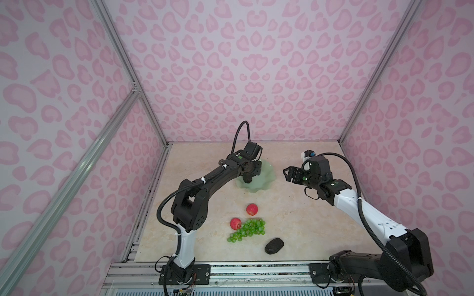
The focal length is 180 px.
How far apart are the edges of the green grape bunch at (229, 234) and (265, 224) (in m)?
0.169
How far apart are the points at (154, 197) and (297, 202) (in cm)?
75.8
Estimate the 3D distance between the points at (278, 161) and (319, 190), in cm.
51.5
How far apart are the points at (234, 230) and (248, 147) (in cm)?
39.3
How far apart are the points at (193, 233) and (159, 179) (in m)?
0.606
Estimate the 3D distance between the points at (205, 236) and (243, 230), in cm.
18.2
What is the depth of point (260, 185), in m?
1.012
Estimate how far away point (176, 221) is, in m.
0.552
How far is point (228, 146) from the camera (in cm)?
121.6
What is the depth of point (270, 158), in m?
1.143
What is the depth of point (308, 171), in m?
0.766
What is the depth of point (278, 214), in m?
0.915
